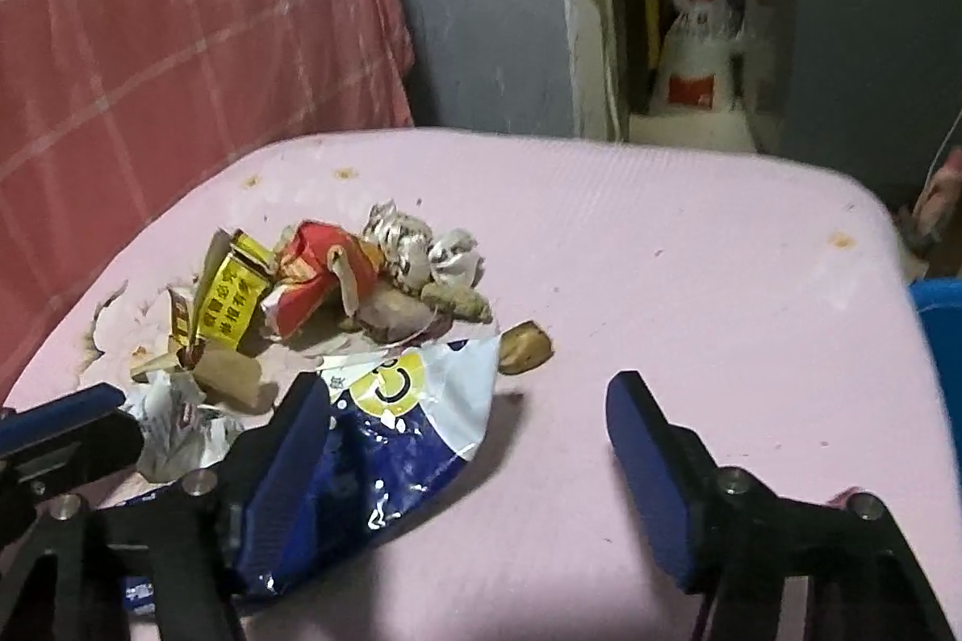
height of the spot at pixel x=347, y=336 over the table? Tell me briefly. Relative to the table, the height of the spot at pixel x=347, y=336 is 0.0 centimetres.
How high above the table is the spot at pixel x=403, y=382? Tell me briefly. Measured up from the table, the spot at pixel x=403, y=382 is at 2.7 centimetres.
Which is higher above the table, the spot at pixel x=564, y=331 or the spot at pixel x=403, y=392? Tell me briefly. The one that's higher is the spot at pixel x=403, y=392.
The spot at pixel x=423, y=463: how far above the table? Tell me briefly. Measured up from the table, the spot at pixel x=423, y=463 is at 1.8 centimetres.
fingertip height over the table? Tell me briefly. The fingertips are 2.5 centimetres off the table.
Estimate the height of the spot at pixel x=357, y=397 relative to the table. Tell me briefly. Relative to the table, the height of the spot at pixel x=357, y=397 is 2.6 centimetres.
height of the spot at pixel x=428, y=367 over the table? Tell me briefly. Relative to the table, the height of the spot at pixel x=428, y=367 is 2.9 centimetres.
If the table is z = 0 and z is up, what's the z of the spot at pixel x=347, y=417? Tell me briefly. The spot at pixel x=347, y=417 is 2.4 centimetres above the table.
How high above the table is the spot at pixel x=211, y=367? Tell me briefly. Measured up from the table, the spot at pixel x=211, y=367 is at 2.2 centimetres.
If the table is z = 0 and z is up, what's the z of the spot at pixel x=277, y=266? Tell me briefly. Measured up from the table, the spot at pixel x=277, y=266 is at 3.0 centimetres.
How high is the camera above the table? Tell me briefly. The camera is 13.0 centimetres above the table.
